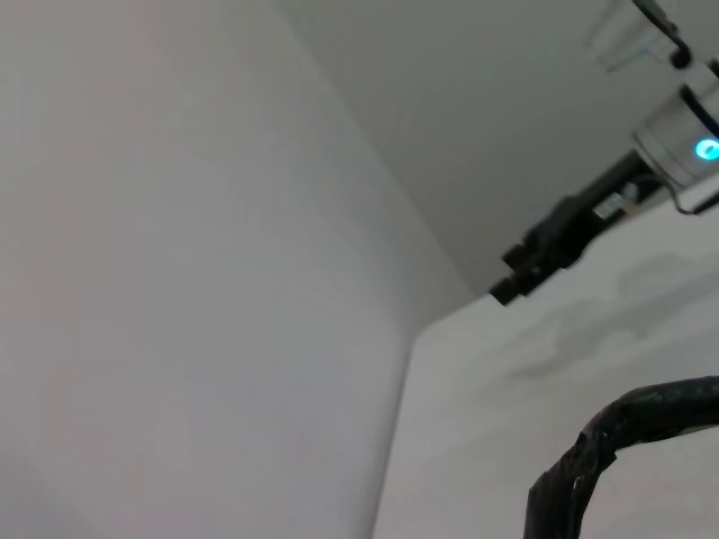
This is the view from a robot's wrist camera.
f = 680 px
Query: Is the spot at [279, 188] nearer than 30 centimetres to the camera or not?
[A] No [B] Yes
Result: A
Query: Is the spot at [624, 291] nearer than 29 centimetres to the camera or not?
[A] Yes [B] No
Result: B
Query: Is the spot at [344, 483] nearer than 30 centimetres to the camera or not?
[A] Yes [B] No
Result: B
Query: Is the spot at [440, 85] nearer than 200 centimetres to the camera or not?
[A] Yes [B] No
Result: A
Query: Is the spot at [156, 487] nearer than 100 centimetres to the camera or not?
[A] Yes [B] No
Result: A
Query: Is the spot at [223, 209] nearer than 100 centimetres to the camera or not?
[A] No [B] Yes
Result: B
